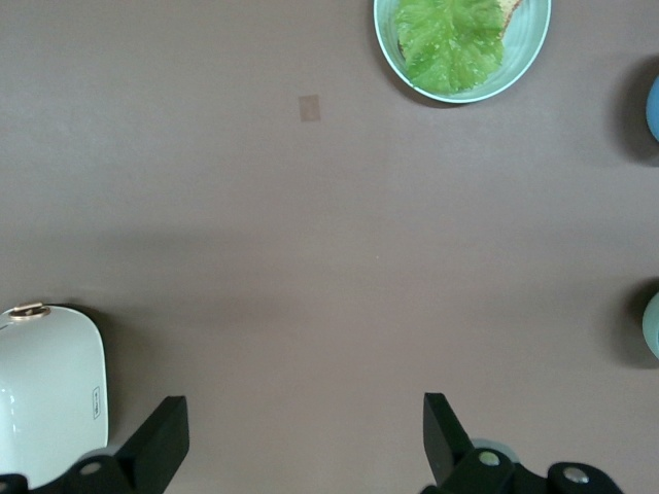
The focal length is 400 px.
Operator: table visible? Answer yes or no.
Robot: Yes
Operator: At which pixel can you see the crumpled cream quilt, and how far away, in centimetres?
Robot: No crumpled cream quilt visible
